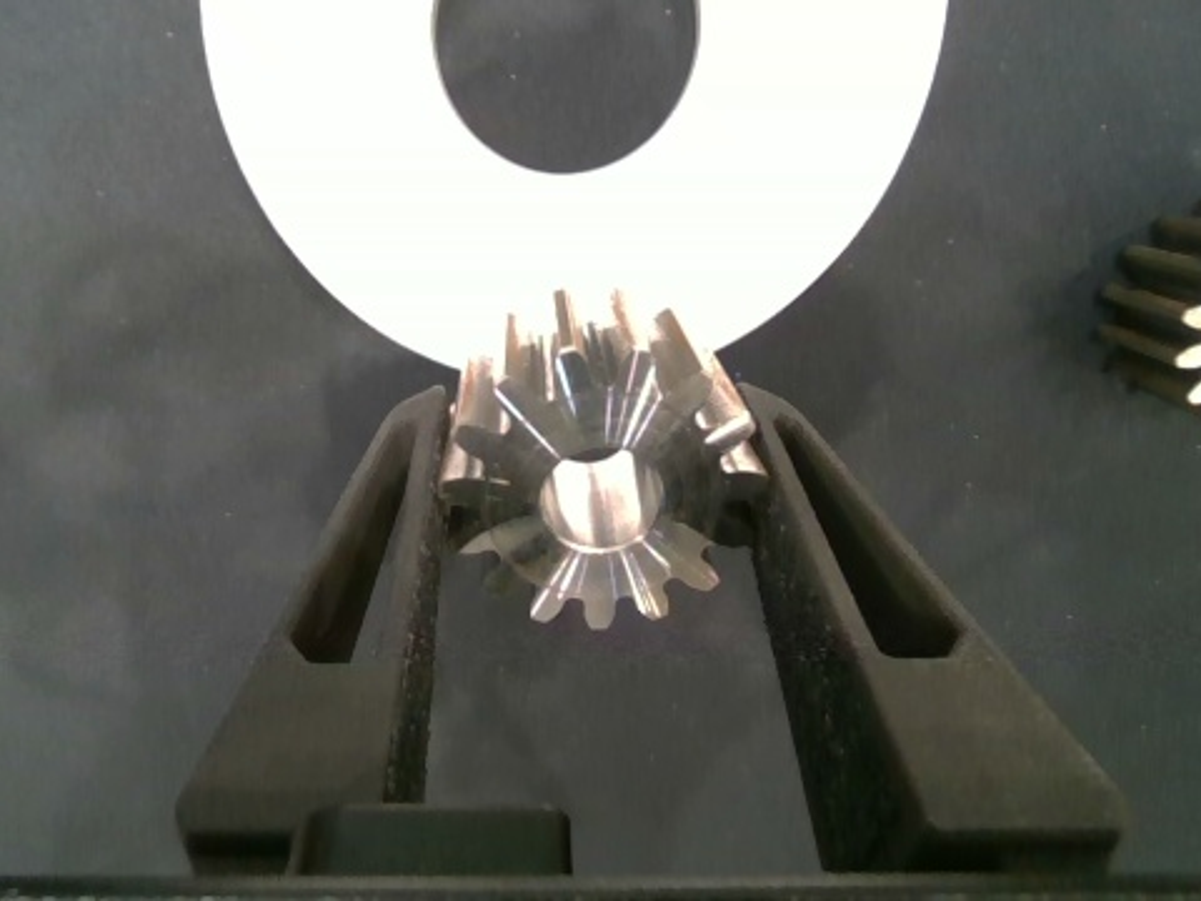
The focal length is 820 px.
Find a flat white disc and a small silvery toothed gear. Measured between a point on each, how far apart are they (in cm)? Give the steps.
Flat white disc: pixel (301, 173), depth ≈ 16.4 cm
Small silvery toothed gear: pixel (581, 501), depth ≈ 10.7 cm
Offset in the image plane ≈ 8.1 cm
Depth offset = 16.4 - 10.7 = 5.7 cm
Straight-line distance = √(offset in the image plane² + depth offset²) = √(8.1² + 5.7²) = 9.9 cm
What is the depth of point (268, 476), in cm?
19.6
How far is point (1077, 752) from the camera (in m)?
0.067
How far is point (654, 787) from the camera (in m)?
0.223
